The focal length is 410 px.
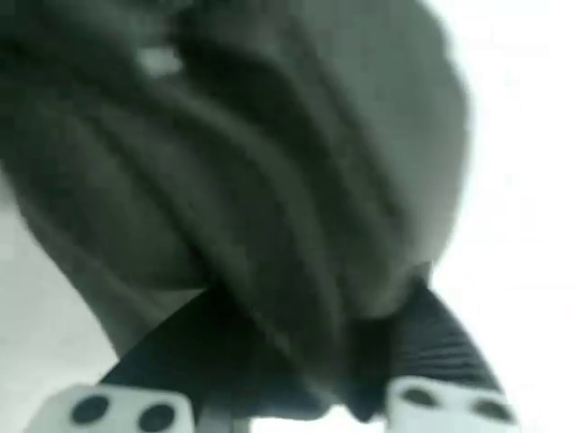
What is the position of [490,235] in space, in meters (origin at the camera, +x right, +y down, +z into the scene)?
(0.059, 0.007, 0.117)

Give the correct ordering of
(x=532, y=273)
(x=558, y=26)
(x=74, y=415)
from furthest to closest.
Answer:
1. (x=532, y=273)
2. (x=558, y=26)
3. (x=74, y=415)

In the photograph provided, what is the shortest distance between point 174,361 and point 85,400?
0.020 meters

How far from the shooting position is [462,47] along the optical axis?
0.321 feet

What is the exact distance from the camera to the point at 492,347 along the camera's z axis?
0.133 metres

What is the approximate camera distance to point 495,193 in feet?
0.367

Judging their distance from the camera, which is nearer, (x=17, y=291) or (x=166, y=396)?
(x=166, y=396)

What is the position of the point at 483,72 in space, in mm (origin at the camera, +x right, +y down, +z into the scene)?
(48, -33, 100)

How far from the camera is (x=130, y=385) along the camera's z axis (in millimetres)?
79

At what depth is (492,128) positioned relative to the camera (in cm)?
10.5

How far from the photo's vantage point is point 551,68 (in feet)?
0.324

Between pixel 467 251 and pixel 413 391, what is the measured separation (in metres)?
0.057

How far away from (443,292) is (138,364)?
0.088 m

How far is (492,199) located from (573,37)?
43mm

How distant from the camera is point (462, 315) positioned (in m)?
0.128

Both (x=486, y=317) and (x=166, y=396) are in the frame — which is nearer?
(x=166, y=396)

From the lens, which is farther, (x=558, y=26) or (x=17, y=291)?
(x=17, y=291)

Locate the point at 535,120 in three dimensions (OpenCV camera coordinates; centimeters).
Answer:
(6.3, -2.3, 10.4)

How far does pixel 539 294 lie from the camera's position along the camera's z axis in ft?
0.408

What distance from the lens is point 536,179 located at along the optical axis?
0.361ft

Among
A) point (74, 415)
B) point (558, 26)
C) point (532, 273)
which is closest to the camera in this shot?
point (74, 415)

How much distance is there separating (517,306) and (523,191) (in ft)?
0.125

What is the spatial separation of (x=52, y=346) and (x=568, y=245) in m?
0.164
